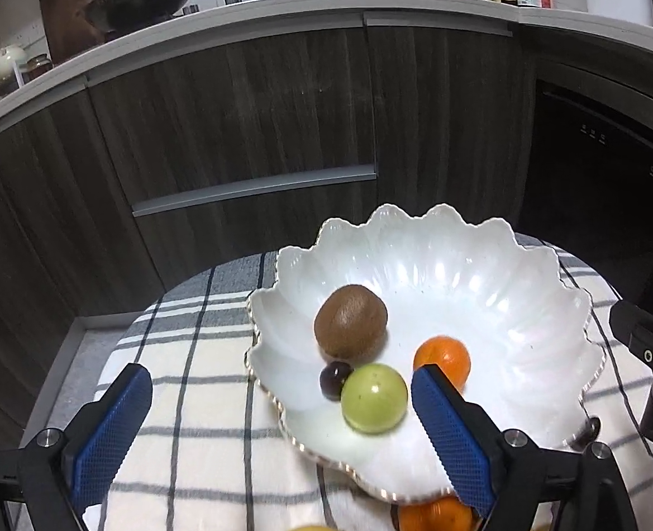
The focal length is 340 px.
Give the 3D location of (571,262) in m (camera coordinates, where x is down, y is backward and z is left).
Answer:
(-0.006, -0.367, -0.324)

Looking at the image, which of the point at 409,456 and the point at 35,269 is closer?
the point at 409,456

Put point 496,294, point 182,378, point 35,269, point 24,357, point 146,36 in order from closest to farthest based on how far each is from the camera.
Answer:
1. point 182,378
2. point 496,294
3. point 146,36
4. point 24,357
5. point 35,269

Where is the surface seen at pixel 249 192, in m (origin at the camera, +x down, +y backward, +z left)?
(-0.165, -0.748, 0.170)

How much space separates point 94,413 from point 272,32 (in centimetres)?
68.7

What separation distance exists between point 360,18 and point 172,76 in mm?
396

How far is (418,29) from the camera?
56.7 centimetres

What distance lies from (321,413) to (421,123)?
2.172 feet

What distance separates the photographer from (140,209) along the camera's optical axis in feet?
2.417

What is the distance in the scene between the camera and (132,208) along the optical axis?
0.734 m

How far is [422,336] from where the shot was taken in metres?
0.305

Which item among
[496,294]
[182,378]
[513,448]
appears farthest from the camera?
[496,294]

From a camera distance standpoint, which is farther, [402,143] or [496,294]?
[402,143]

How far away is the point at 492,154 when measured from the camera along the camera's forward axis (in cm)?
75.6

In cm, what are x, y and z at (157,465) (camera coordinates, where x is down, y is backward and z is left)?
(16.0, -21.4, 12.9)

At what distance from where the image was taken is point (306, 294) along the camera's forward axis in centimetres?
31.5

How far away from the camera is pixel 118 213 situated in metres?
0.728

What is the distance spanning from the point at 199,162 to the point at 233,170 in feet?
0.258

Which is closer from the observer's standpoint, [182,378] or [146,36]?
[182,378]

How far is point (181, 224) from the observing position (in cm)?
77.5

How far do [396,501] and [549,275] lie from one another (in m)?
0.243

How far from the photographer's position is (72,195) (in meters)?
0.671

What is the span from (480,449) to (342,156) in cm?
72.3
